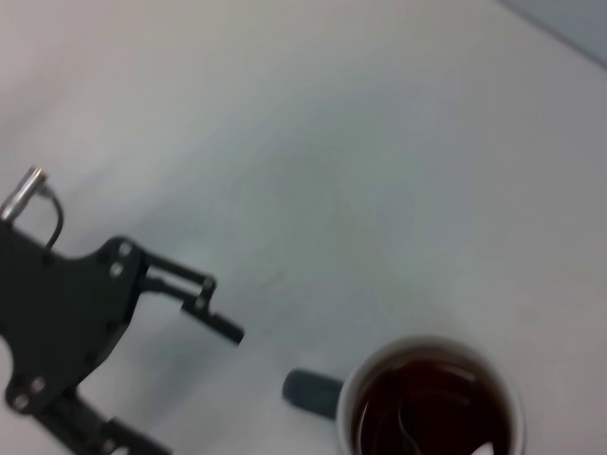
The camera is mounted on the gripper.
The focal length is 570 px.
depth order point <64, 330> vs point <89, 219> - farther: Point <89, 219>
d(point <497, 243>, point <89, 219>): 29.8 cm
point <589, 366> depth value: 33.1 cm
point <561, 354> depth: 33.6 cm
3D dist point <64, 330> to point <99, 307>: 1.5 cm
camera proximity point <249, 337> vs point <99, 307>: Point <99, 307>
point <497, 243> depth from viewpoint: 37.3 cm
